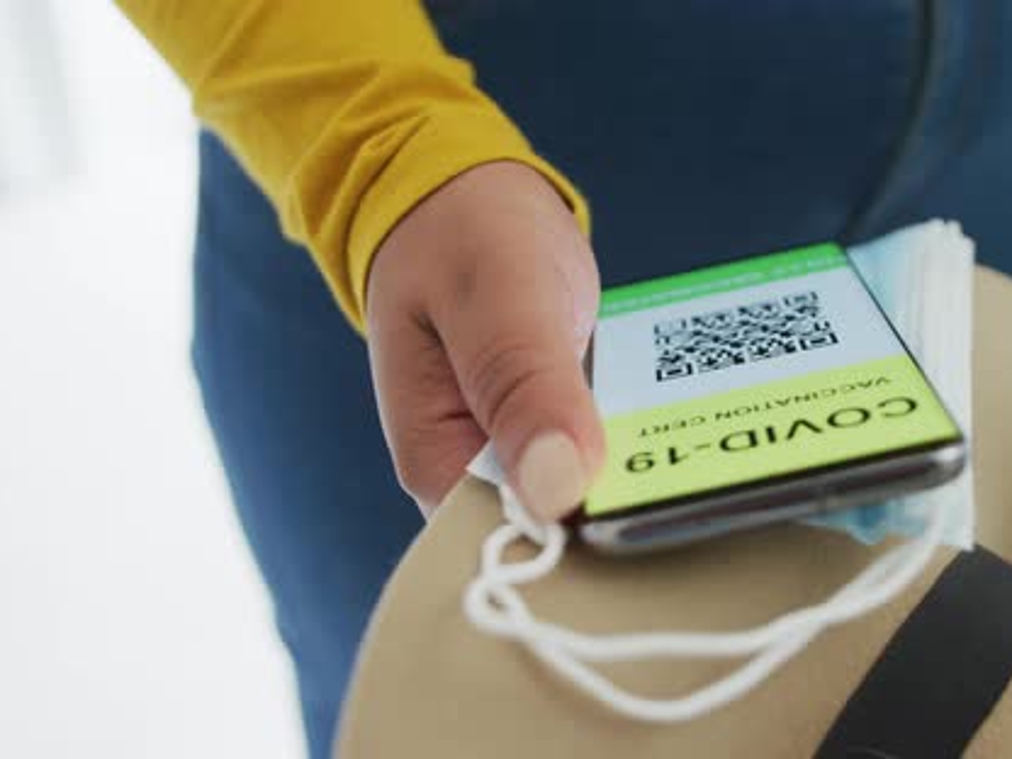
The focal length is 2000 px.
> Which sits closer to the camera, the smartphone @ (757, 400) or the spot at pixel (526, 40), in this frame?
smartphone @ (757, 400)
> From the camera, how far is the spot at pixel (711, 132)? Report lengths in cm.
63.4
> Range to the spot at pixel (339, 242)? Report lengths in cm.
52.7
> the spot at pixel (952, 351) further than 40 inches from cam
No.
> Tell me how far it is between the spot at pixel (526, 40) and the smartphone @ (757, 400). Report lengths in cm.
20.1
